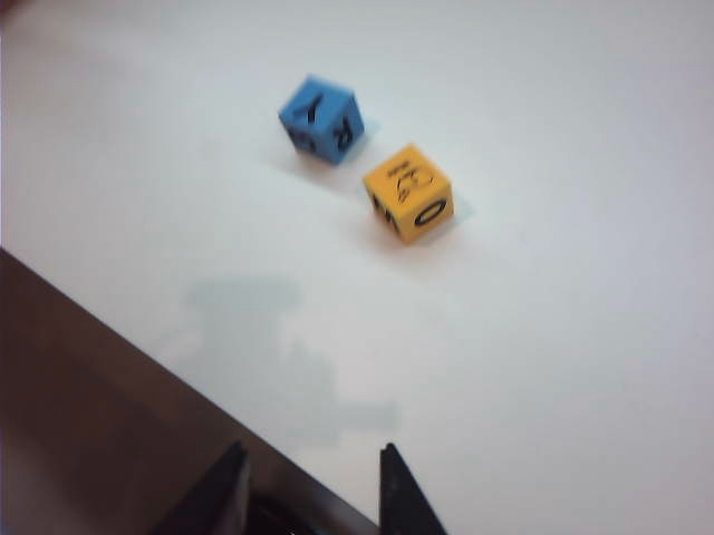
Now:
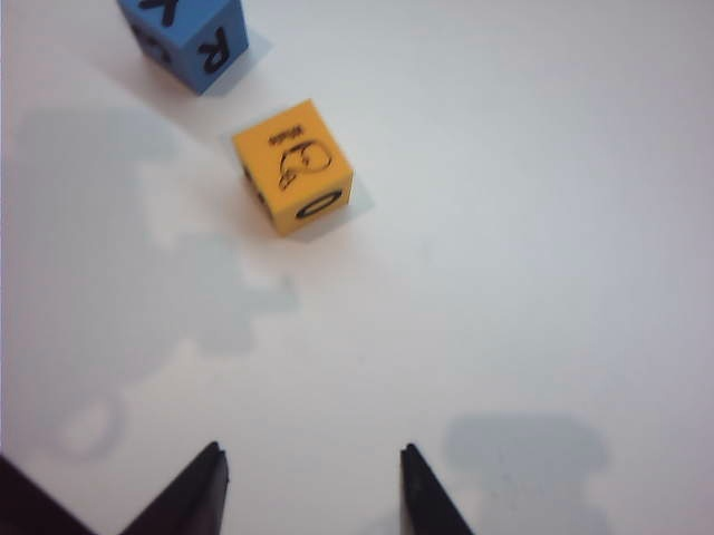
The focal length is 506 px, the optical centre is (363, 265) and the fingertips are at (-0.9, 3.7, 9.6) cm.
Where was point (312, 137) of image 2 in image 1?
[417, 165]
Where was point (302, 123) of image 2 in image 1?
[409, 158]
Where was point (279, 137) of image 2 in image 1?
[394, 170]
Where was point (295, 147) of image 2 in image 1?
[406, 173]
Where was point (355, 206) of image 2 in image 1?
[459, 215]
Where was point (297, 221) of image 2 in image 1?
[416, 228]
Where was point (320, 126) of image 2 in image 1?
[422, 157]
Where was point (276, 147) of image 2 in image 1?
[393, 177]
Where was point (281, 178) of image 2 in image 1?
[399, 195]
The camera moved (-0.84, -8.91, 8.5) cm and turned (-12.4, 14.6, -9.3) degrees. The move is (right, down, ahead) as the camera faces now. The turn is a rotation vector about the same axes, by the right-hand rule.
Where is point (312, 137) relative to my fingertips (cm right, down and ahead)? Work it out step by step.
Same point in image 1: (417, 165)
Lens distortion: small
Corrected for the turn = (417, 165) rotated by (12.4, -14.6, 9.3) degrees = (313, 44)
Shift in y = 44 - 137 = -93 px
Pixels from centre = 44 - 265 = -221 px
Depth = (focal length * move down - pixels from centre * move ahead) / shift = (506 * (-8.91) - (-221) * 8.5) / (-93) = (-4508.46 - (-1878.5)) / (-93) = -2629.96 / (-93) = 28.3 cm
Right of the camera = (x - centre x) * depth / focal length = (312 - 363) * 28.3 / 506 = -2.9 cm
Down from the camera = (y - centre y) * depth / focal length = (137 - 265) * 28.3 / 506 = -7.2 cm
Offset = (right, down, depth) - fingertips = (-2.9, -7.2, 28.3) - (-0.9, 3.7, 9.6) = (-2.0, -10.9, 18.7) cm
Between the fingers? no
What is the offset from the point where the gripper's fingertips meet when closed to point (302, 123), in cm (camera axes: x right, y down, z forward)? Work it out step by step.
Same point in image 1: (409, 158)
Lens distortion: small
Corrected for the turn = (409, 158) rotated by (12.4, -14.6, 9.3) degrees = (306, 34)
Shift in y = 34 - 123 = -89 px
Pixels from centre = 34 - 265 = -231 px
Depth = (focal length * move down - pixels from centre * move ahead) / shift = (506 * (-8.91) - (-231) * 8.5) / (-89) = (-4508.46 - (-1963.5)) / (-89) = -2544.96 / (-89) = 28.6 cm
Right of the camera = (x - centre x) * depth / focal length = (302 - 363) * 28.6 / 506 = -3.4 cm
Down from the camera = (y - centre y) * depth / focal length = (123 - 265) * 28.6 / 506 = -8.0 cm
Offset = (right, down, depth) - fingertips = (-3.4, -8.0, 28.6) - (-0.9, 3.7, 9.6) = (-2.5, -11.7, 19.0) cm
Between the fingers? no
